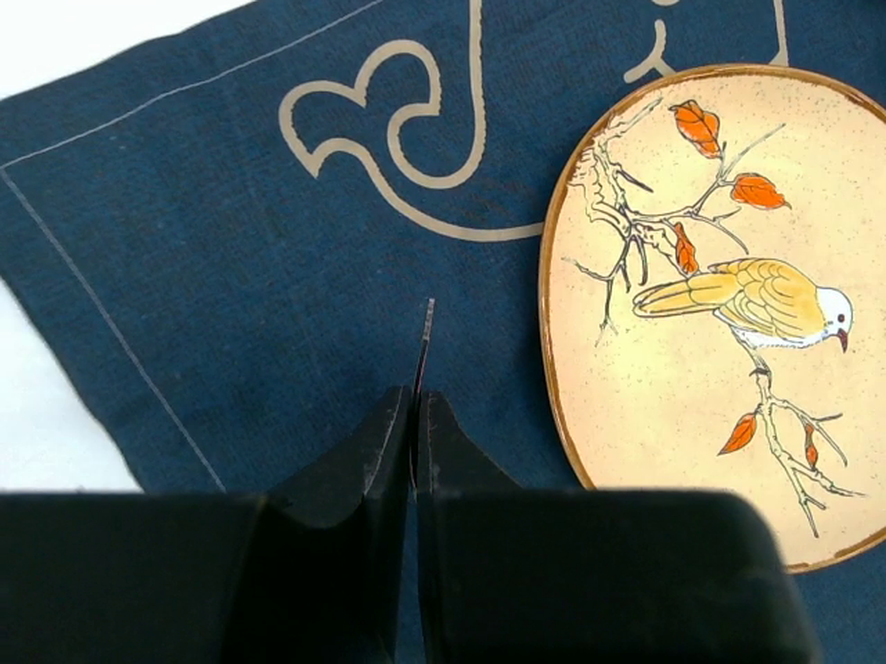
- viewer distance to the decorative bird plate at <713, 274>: 21.6 cm
